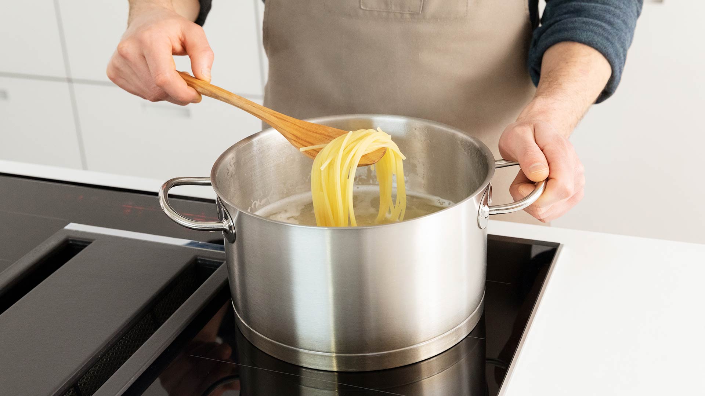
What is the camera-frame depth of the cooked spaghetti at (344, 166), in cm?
76.3
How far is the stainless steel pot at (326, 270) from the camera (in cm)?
60.3
